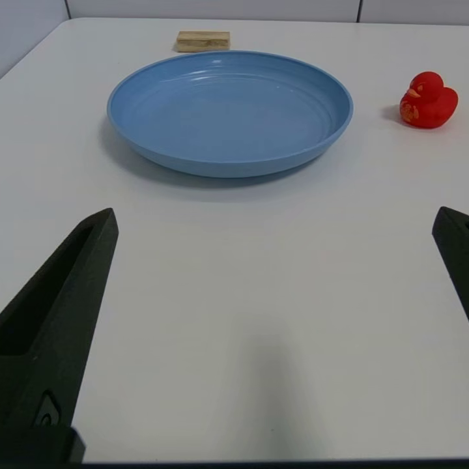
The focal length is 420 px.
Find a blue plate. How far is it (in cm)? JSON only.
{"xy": [229, 110], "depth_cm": 37.5}
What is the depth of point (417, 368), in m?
0.20
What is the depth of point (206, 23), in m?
0.57
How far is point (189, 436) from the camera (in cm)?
17.4
